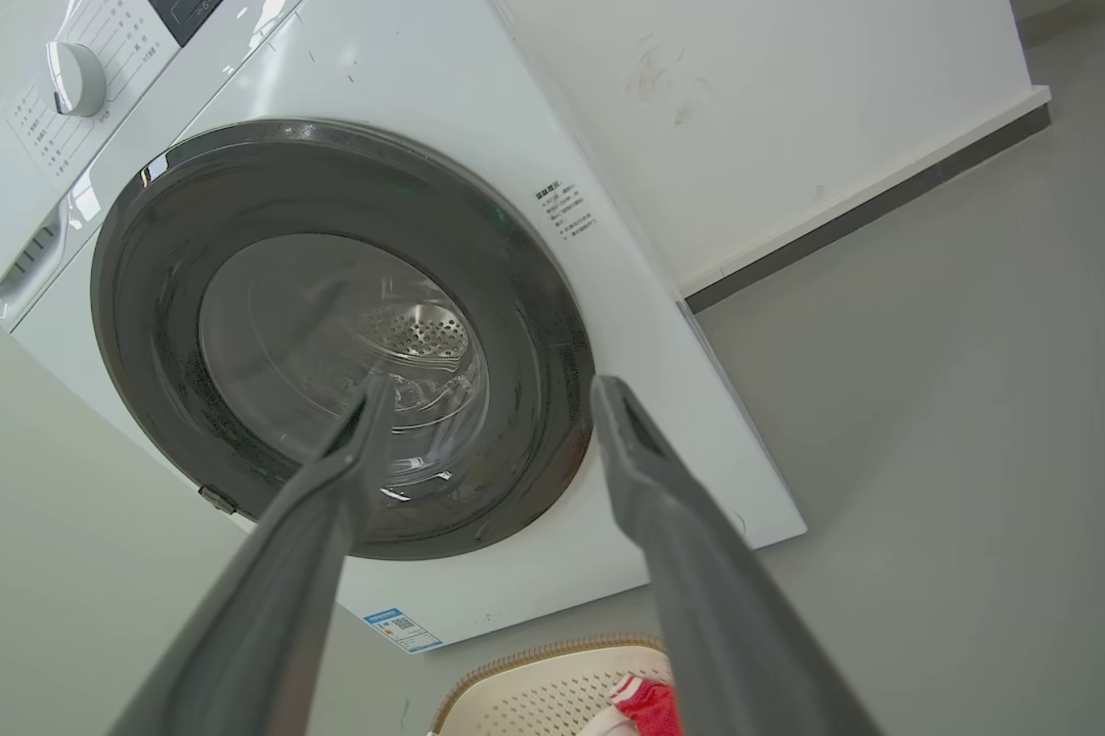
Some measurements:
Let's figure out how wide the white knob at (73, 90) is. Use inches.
Somewhere near 1.7 inches.
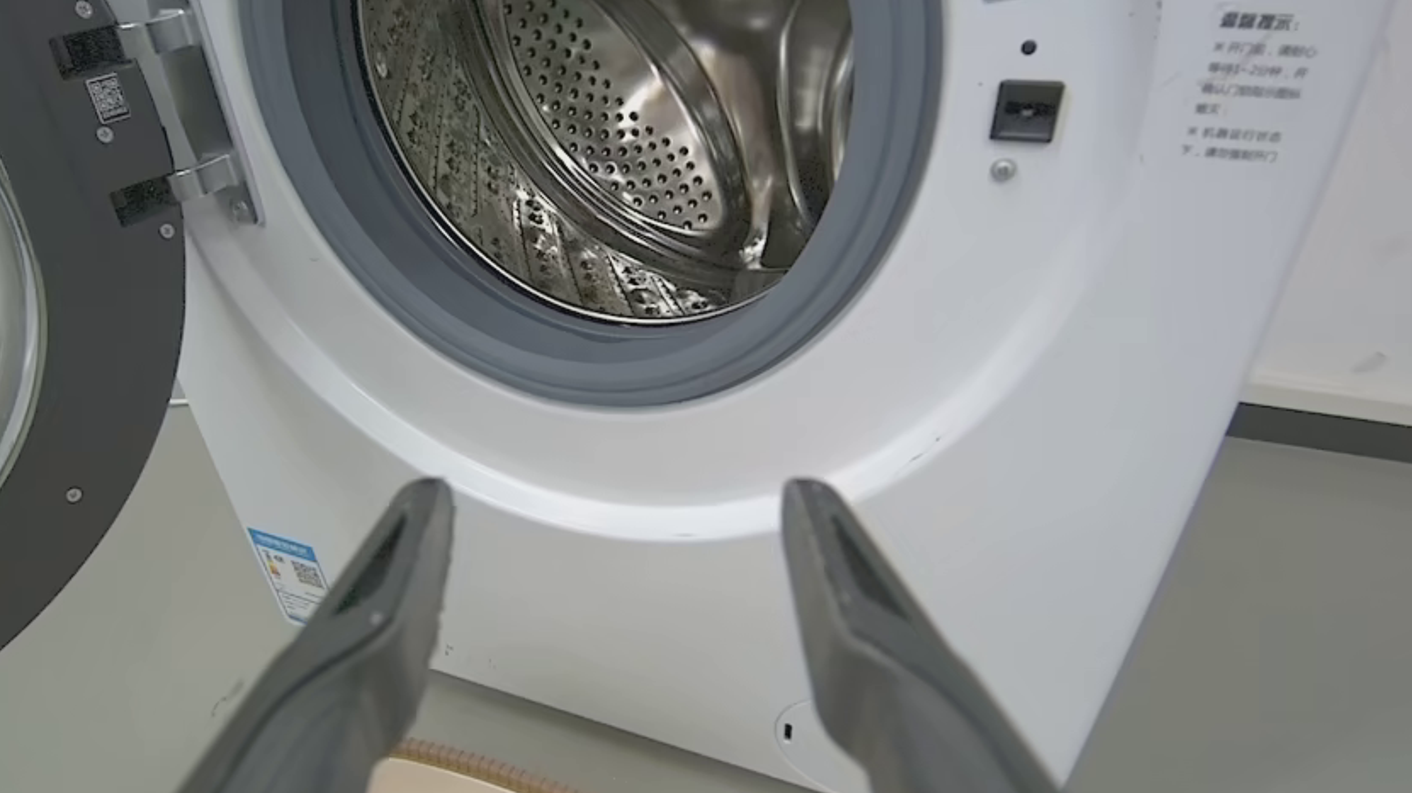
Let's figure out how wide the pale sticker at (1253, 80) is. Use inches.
Somewhere near 1.3 inches.
